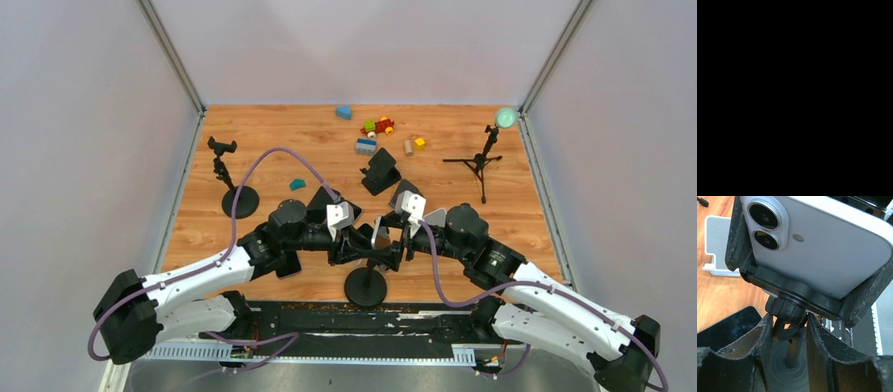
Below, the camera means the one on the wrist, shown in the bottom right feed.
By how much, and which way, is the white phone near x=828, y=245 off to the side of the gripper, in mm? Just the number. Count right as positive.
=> 18
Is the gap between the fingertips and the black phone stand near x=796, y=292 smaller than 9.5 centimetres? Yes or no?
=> Yes
